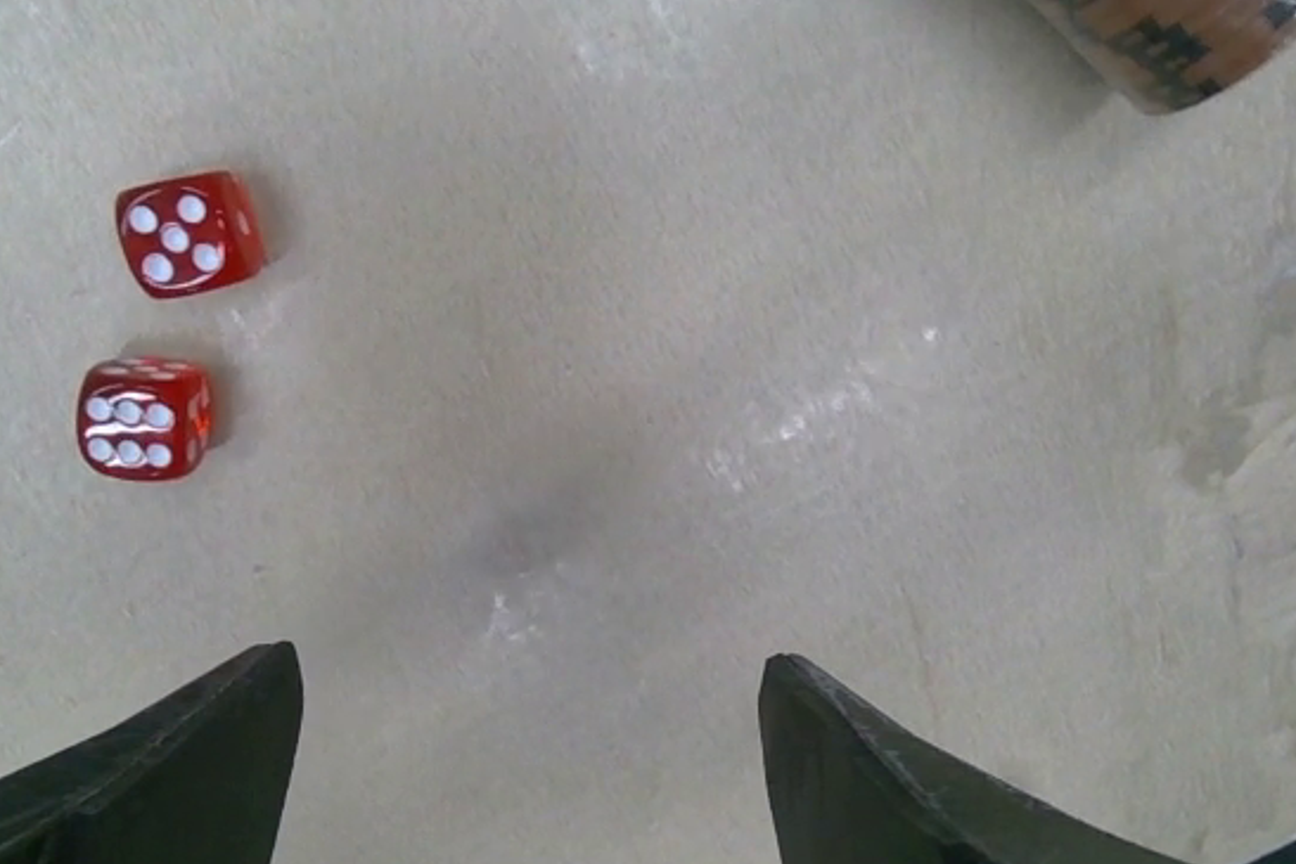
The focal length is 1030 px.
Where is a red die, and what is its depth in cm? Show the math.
Pixel: (193, 247)
Edge pixels: (125, 251), (254, 219)
Apparent size = √((254 - 125)² + (251 - 219)²) = 133 px
Actual size ≈ 2.0 cm
Depth = focal length × actual size / apparent size = 1030 × 2.0 / 133 = 15.5 cm
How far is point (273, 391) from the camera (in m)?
0.18
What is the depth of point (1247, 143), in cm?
18.3
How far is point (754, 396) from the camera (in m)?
0.19
